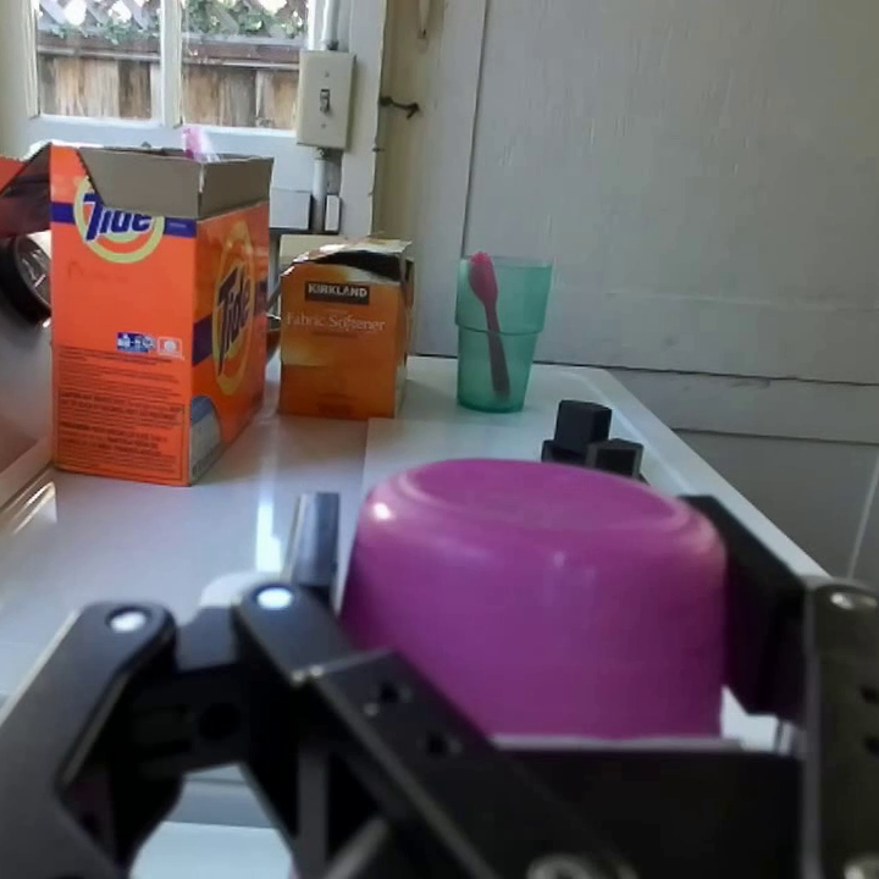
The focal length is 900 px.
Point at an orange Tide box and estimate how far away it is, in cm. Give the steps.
Location: (134, 365)
Edges: (86, 472), (96, 148)
Size in pixels = sqrt((96 - 86)**2 + (472 - 148)**2) = 324 px
Real size ~ 21.6 cm
Distance = focal length * real size / size in pixels = 900 * 21.6 / 324 = 60.0 cm
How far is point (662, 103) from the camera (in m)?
1.16
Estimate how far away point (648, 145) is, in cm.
118.0
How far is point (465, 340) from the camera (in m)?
0.86
